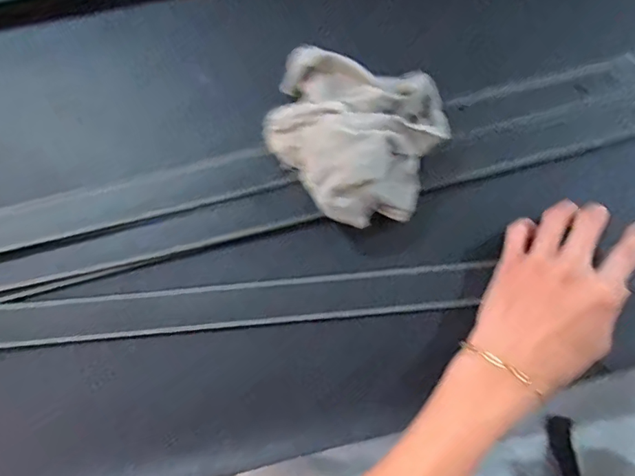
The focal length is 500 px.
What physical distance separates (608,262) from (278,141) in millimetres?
252

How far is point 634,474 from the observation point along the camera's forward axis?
464 millimetres

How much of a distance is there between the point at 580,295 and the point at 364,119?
0.592 feet

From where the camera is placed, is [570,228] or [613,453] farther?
[613,453]

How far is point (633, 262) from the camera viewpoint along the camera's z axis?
341 millimetres

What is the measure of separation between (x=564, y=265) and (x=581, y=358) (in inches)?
2.42

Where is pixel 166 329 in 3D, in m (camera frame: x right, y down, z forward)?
(-0.117, 0.071, 0.383)

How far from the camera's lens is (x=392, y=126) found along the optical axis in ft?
1.129

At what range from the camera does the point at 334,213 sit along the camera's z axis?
35.4cm

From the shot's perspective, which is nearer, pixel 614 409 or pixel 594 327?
pixel 594 327

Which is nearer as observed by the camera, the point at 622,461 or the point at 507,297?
the point at 507,297

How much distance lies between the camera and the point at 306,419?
375 mm

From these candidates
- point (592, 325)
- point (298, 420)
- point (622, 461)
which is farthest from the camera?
point (622, 461)

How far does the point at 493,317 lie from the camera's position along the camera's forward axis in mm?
332

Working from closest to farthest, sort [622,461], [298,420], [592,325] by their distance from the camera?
[592,325]
[298,420]
[622,461]

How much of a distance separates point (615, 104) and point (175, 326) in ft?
1.301

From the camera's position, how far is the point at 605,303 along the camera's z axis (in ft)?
1.040

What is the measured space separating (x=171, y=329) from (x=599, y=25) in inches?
25.78

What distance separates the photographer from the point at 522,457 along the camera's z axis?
46.4 cm

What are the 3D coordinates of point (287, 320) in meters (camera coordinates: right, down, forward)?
(-0.023, 0.064, 0.383)

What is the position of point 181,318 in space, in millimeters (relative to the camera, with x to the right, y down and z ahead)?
(-105, 62, 382)

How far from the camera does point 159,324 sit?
38.3cm

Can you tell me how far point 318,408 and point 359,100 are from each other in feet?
0.757
